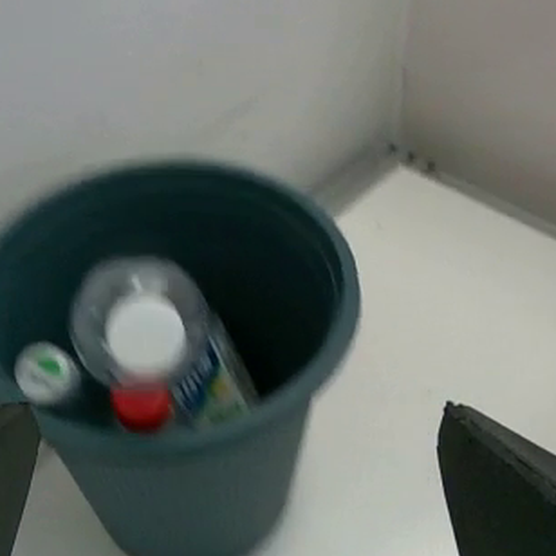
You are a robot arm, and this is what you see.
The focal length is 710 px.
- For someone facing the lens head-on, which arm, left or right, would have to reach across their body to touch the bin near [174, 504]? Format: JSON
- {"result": "left"}
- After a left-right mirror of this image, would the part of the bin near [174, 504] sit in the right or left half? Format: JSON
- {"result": "right"}
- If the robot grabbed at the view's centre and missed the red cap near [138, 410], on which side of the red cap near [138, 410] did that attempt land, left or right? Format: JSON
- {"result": "right"}
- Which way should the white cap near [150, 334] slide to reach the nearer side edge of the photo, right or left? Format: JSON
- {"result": "left"}
